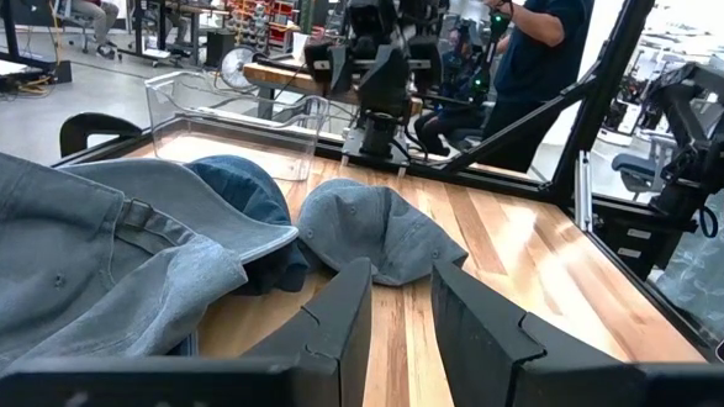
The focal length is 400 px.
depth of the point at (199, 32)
4.584 metres.
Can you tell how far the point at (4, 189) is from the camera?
0.273 metres.
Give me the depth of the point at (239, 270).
0.244 metres.
